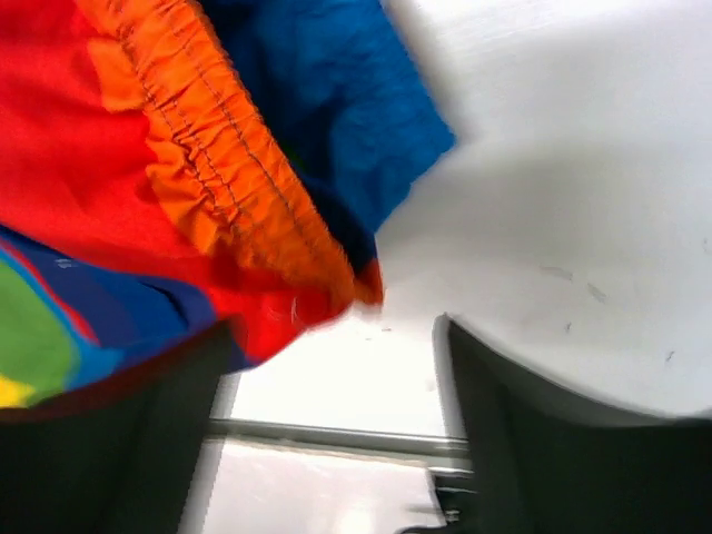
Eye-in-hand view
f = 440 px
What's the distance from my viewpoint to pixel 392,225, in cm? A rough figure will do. 22 centimetres.
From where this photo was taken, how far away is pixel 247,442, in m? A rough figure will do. 0.40 metres.
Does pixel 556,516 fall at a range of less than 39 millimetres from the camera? No.
